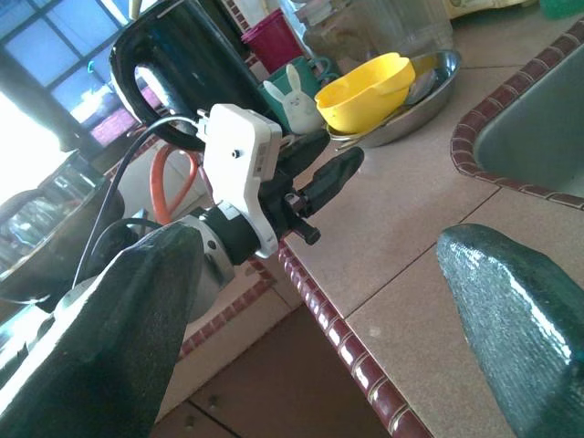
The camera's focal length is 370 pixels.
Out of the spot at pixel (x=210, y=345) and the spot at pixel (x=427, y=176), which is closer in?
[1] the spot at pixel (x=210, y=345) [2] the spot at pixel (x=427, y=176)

2

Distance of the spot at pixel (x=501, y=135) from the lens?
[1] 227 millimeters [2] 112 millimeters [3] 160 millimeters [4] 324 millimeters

4

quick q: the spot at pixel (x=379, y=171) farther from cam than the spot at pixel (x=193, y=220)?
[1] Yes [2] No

1

